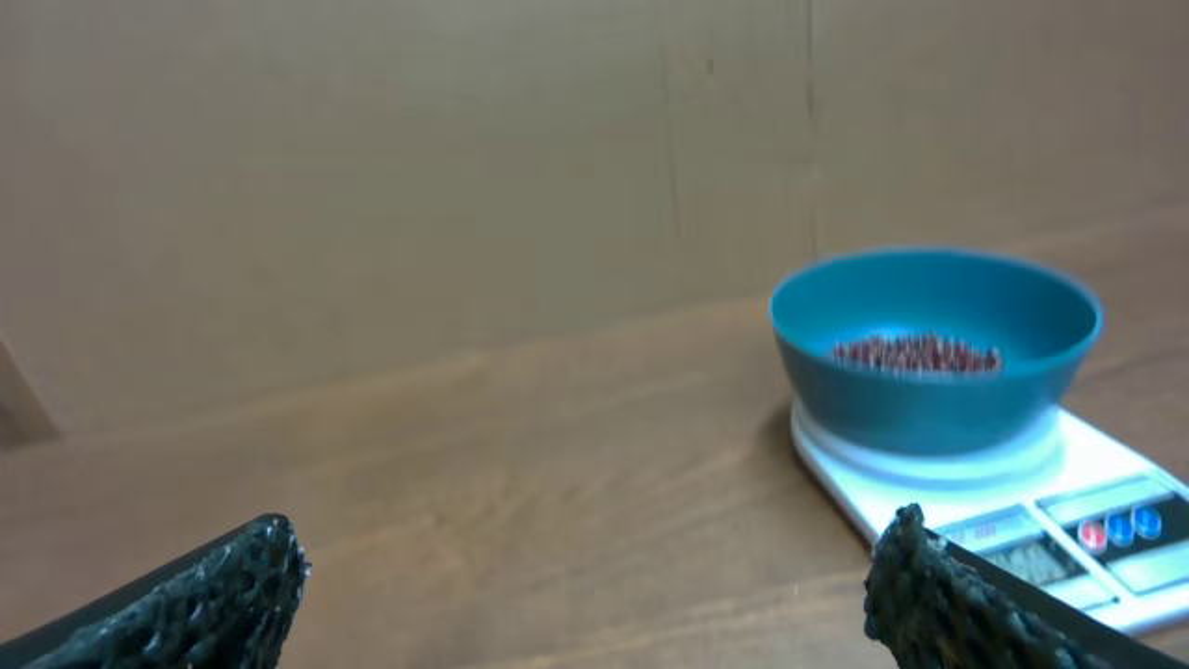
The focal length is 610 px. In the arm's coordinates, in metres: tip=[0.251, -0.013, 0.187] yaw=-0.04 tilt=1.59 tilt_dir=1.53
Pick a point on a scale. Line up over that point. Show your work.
Scale: pixel (1054, 502)
Where the gripper would land: below the image
Gap right in the image ≈ 0.208 m
Gap up in the image ≈ 0.167 m
Image right, in the arm's axes = (cos(yaw), sin(yaw)) = (cos(-0.04), sin(-0.04)) = (0.999, -0.040)
Image up, in the arm's axes = (-sin(yaw), cos(yaw)) = (0.040, 0.999)
Move = gap right * image right + gap up * image up = 0.208 * (0.999, -0.040) + 0.167 * (0.040, 0.999) = (0.214, 0.159) m
New position = tip + move = (0.251, -0.013) + (0.214, 0.159) = (0.465, 0.146) m
Distance to move = sqrt(0.214^2 + 0.159^2) = 0.267 m
Already lined up (within 0.02 m)? 0.267 >= 0.02, so no
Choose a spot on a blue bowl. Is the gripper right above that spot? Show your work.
Blue bowl: pixel (985, 298)
Where the gripper would land: below the image
Gap right in the image ≈ 0.237 m
Gap up in the image ≈ 0.291 m
Image right, in the arm's axes = (cos(yaw), sin(yaw)) = (cos(-0.04), sin(-0.04)) = (0.999, -0.040)
Image up, in the arm's axes = (-sin(yaw), cos(yaw)) = (0.040, 0.999)
Move = gap right * image right + gap up * image up = 0.237 * (0.999, -0.040) + 0.291 * (0.040, 0.999) = (0.248, 0.281) m
New position = tip + move = (0.251, -0.013) + (0.248, 0.281) = (0.499, 0.268) m
Distance to move = sqrt(0.248^2 + 0.281^2) = 0.375 m
Lined up (within 0.02 m)? 0.375 >= 0.02, so no
